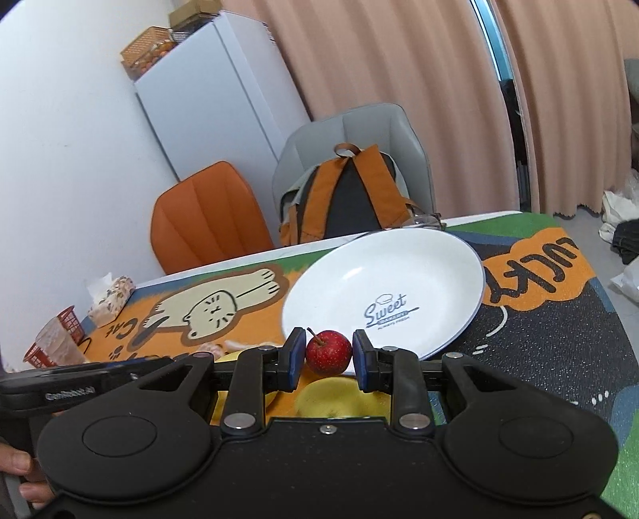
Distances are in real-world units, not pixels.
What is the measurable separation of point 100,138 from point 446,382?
129.1cm

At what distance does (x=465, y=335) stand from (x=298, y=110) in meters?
1.261

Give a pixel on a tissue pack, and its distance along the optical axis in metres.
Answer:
[112,296], 0.597 metres

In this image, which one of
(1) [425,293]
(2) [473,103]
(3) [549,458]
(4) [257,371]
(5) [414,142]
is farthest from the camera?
(2) [473,103]

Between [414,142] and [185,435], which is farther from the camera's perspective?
[414,142]

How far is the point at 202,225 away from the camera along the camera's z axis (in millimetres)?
1106

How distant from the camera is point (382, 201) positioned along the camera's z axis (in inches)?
25.49

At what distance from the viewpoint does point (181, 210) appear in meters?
1.078

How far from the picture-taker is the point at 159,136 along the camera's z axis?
1.066 m

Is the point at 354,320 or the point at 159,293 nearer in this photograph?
the point at 354,320

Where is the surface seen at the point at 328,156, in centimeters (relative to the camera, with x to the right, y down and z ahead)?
(0.1, -30.8, 81.9)

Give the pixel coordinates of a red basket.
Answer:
(70, 323)

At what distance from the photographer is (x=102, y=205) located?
2.777ft

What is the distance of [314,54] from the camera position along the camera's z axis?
45.82 inches

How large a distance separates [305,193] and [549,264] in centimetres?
62.2

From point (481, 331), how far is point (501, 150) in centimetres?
134.5

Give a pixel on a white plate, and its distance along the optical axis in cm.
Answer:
(383, 276), 34.5 cm

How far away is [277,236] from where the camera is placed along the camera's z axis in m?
1.149

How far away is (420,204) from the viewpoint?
0.672m

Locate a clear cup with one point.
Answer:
(60,347)

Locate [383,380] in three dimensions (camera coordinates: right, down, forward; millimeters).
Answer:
(19, 40, 95)
